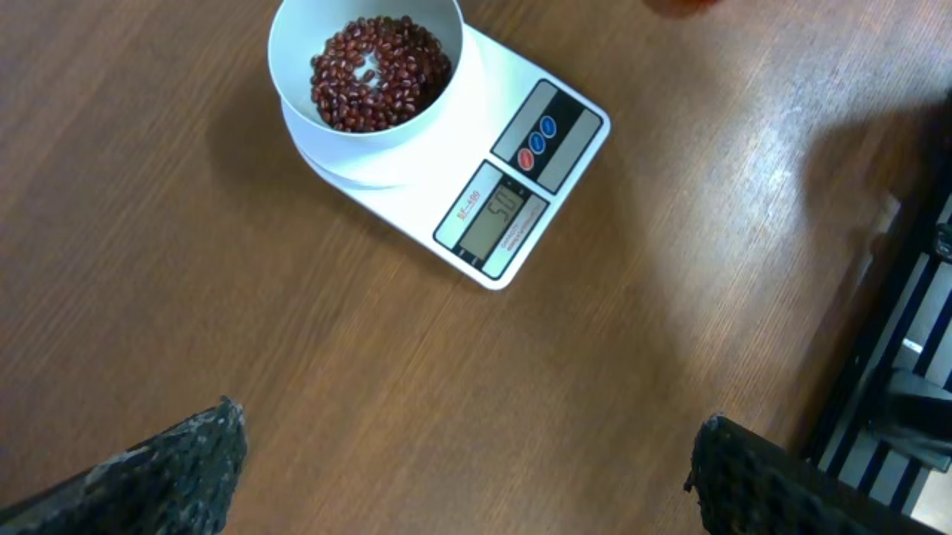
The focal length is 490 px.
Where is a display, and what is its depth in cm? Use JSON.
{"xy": [503, 205], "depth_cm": 33.8}
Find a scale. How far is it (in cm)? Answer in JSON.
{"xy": [470, 185], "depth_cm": 33.8}
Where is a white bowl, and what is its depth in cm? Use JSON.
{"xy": [295, 30], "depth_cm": 30.6}
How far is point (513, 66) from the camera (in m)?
0.348
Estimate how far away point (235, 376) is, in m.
0.347
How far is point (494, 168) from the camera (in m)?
0.340
